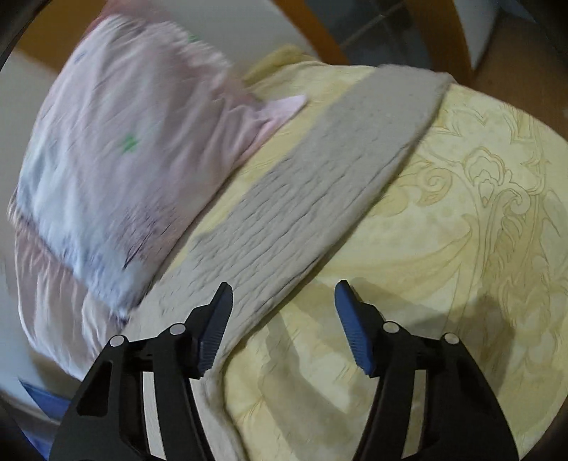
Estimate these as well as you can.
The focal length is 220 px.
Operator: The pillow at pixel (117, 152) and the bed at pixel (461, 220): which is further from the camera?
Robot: Comparing the pillow at pixel (117, 152) with the bed at pixel (461, 220), the object at greater depth is the pillow.
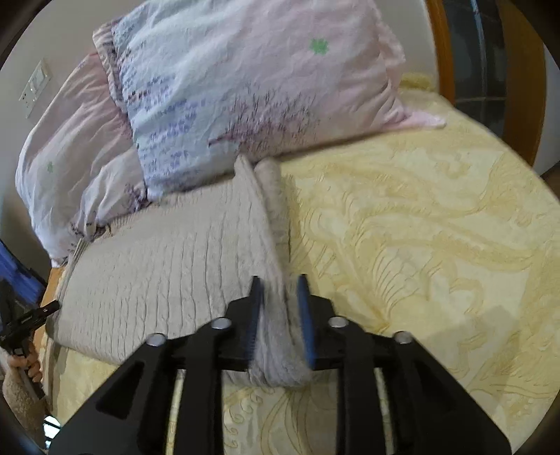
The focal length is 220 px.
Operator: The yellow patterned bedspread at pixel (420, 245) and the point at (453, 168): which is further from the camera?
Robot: Comparing the yellow patterned bedspread at pixel (420, 245) with the point at (453, 168), the object at greater depth is the point at (453, 168).
